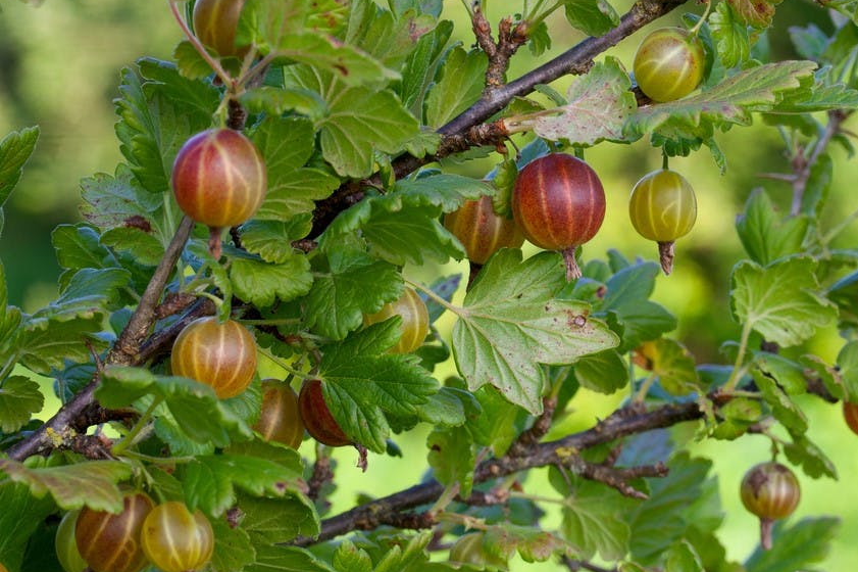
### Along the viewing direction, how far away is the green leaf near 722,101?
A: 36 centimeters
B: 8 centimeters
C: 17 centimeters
A

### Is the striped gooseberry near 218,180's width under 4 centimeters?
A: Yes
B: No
A

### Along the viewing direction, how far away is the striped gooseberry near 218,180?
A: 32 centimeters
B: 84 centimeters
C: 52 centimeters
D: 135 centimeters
A

